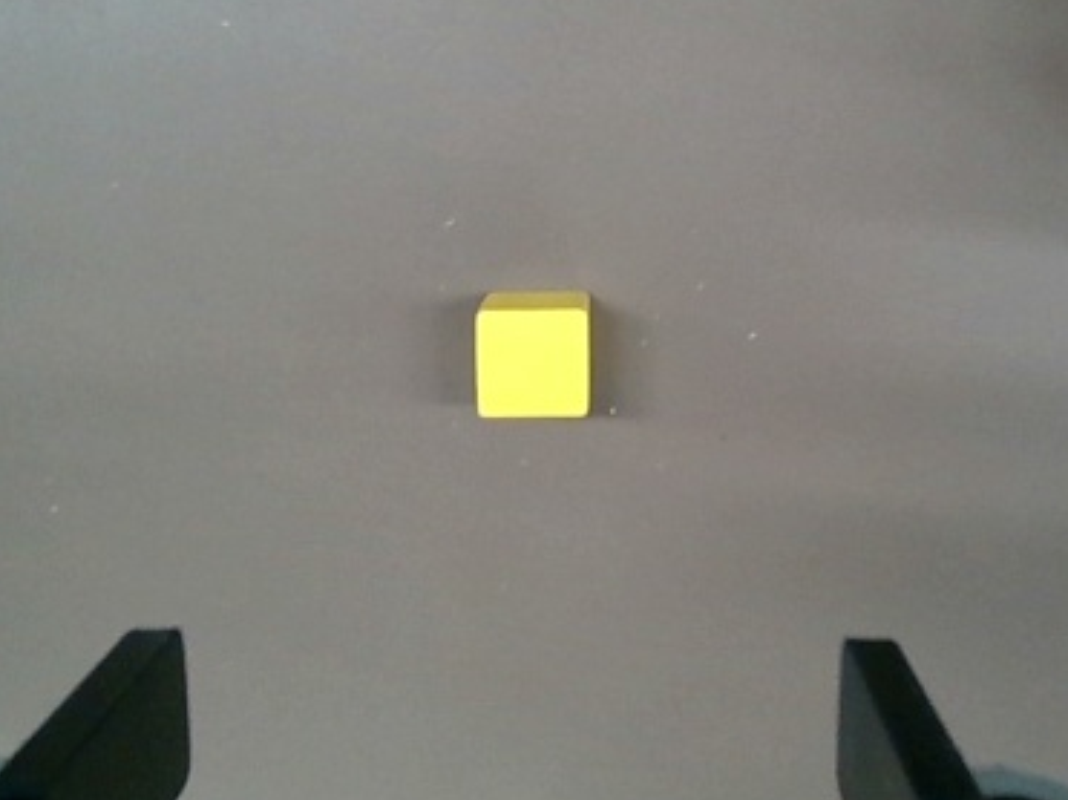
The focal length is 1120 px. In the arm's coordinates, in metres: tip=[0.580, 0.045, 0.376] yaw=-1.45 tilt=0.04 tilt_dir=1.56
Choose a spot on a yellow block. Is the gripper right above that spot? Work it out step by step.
Yellow block: pixel (528, 329)
Where the gripper would land: (594, 303)
Error right in the image ≈ -0.029 m
Error up in the image ≈ -0.009 m
Image right, in the arm's axes = (cos(yaw), sin(yaw)) = (cos(-1.45), sin(-1.45)) = (0.121, -0.993)
Image up, in the arm's axes = (-sin(yaw), cos(yaw)) = (0.993, 0.121)
Move = error right × image right + error up × image up = -0.029 × (0.121, -0.993) + (-0.009) × (0.993, 0.121) = (-0.012, 0.028) m
Goal = tip + move = (0.580, 0.045) + (-0.012, 0.028) = (0.568, 0.073) m
Distance to move = √((-0.012)² + 0.028²) = 0.030 m
Lined up (within 0.02 m)? 0.030 ≥ 0.02, so no
